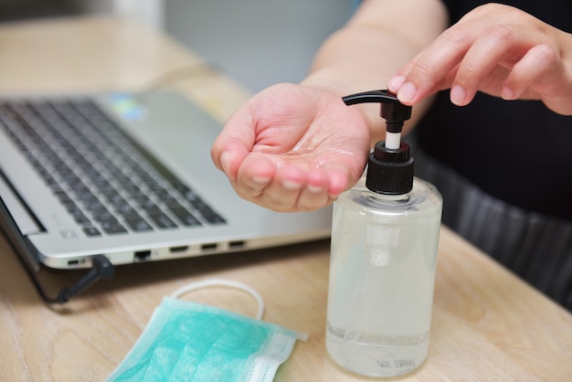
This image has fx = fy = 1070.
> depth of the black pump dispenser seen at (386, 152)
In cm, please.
about 63.0 centimetres
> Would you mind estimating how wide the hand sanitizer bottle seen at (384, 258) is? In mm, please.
about 62 millimetres
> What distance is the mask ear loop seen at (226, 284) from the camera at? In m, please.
about 0.766 metres
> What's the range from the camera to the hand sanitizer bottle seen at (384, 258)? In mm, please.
about 644 millimetres
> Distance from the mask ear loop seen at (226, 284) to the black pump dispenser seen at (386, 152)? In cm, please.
about 19.2 centimetres
